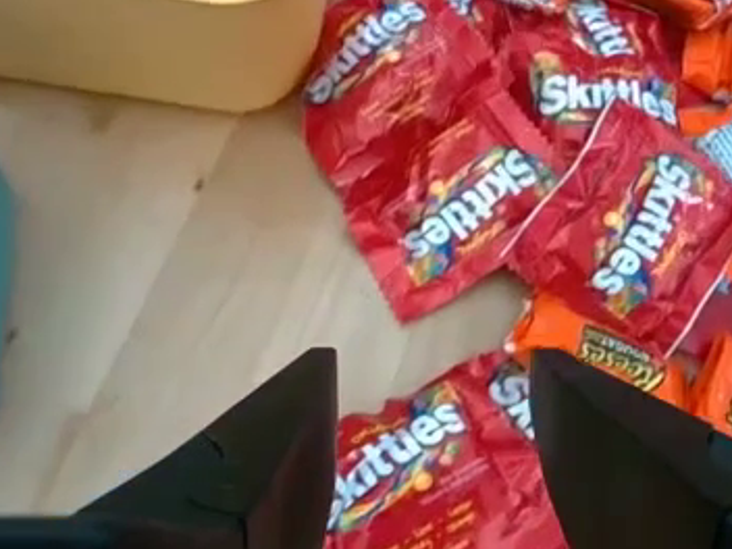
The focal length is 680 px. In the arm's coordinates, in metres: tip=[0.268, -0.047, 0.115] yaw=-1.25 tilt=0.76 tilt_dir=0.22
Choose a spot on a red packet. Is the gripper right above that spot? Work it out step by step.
Red packet: at (419, 477)
Spot straight below the gripper: (384, 465)
Gap right in the image ≈ 0.010 m
Gap up in the image ≈ -0.003 m
Image right, in the arm's axes = (cos(yaw), sin(yaw)) = (cos(-1.25), sin(-1.25)) = (0.315, -0.949)
Image up, in the arm's axes = (-sin(yaw), cos(yaw)) = (0.949, 0.315)
Move = gap right × image right + gap up × image up = 0.010 × (0.315, -0.949) + (-0.003) × (0.949, 0.315) = (0.000, -0.010) m
New position = tip + move = (0.268, -0.047) + (0.000, -0.010) = (0.268, -0.057) m
Length of the move = √(0.000² + (-0.010)²) = 0.010 m
Lined up (within 0.02 m)? 0.010 < 0.02, so yes
